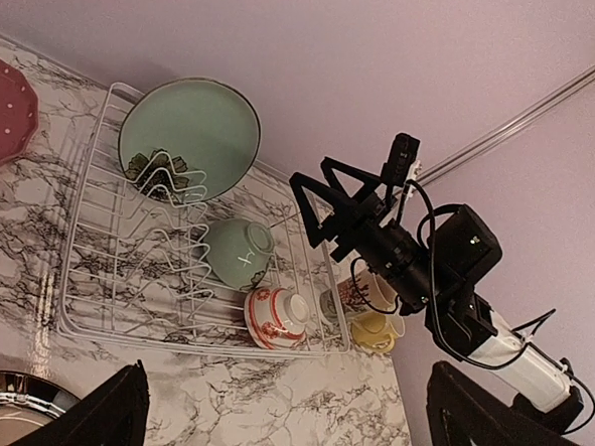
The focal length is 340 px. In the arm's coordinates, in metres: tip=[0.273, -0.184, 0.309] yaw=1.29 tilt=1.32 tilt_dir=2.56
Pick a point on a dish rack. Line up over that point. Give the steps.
Dish rack: at (141, 287)
Going straight down, the gripper lands at: (56, 409)
Offset right in the image ~ 0.064 m
Offset up in the image ~ 0.177 m
Image right, in the arm's axes = (cos(yaw), sin(yaw)) = (cos(1.29), sin(1.29)) = (0.277, 0.961)
Image up, in the arm's axes = (-sin(yaw), cos(yaw)) = (-0.961, 0.277)
Move = offset right * image right + offset up * image up = 0.064 * (0.277, 0.961) + 0.177 * (-0.961, 0.277) = (-0.152, 0.111) m
New position = tip + move = (0.273, -0.184) + (-0.152, 0.111) = (0.121, -0.073) m
Length of the move = sqrt((-0.152)**2 + 0.111**2) = 0.188 m
Lined up already (within 0.02 m)? 0.188 >= 0.02, so no
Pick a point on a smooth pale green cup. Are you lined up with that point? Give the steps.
Smooth pale green cup: at (242, 244)
Going straight down, the gripper lands at: (56, 409)
Offset right in the image ~ 0.162 m
Offset up in the image ~ 0.263 m
Image right, in the arm's axes = (cos(yaw), sin(yaw)) = (cos(1.29), sin(1.29)) = (0.277, 0.961)
Image up, in the arm's axes = (-sin(yaw), cos(yaw)) = (-0.961, 0.277)
Move = offset right * image right + offset up * image up = 0.162 * (0.277, 0.961) + 0.263 * (-0.961, 0.277) = (-0.208, 0.229) m
New position = tip + move = (0.273, -0.184) + (-0.208, 0.229) = (0.065, 0.045) m
Length of the move = sqrt((-0.208)**2 + 0.229**2) = 0.309 m
Lined up (within 0.02 m)? 0.309 >= 0.02, so no
